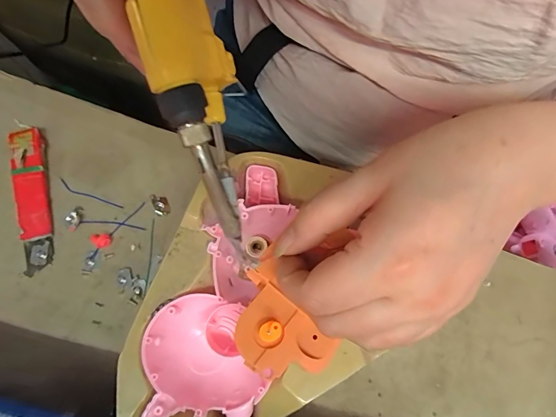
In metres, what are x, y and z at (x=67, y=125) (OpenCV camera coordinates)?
(-0.161, -0.063, 0.285)

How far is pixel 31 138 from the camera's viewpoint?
0.888 ft

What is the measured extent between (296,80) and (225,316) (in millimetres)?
199

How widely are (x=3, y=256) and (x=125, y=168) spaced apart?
100 millimetres

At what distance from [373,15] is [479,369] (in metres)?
0.24

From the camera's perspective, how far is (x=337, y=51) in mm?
260

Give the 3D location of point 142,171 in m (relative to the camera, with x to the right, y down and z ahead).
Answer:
(-0.101, -0.027, 0.274)

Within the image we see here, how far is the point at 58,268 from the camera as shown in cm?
25.0

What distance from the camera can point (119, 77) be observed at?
726 millimetres

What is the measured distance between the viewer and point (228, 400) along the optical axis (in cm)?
20.0

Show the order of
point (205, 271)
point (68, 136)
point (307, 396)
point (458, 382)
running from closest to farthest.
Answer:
point (307, 396) < point (205, 271) < point (458, 382) < point (68, 136)

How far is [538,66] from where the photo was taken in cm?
20.2

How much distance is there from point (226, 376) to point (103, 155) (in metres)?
0.19

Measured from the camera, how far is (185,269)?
0.20 meters

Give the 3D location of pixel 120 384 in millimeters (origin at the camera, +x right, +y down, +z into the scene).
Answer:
(-82, 92, 186)

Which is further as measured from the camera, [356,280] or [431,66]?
[431,66]

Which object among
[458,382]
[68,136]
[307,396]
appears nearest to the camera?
[307,396]

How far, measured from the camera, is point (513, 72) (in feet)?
0.69

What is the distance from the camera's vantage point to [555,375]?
240 millimetres

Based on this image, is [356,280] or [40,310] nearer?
[356,280]

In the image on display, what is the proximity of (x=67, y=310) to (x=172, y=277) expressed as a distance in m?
0.09

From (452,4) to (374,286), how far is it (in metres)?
0.15

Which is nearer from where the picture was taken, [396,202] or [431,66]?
[396,202]
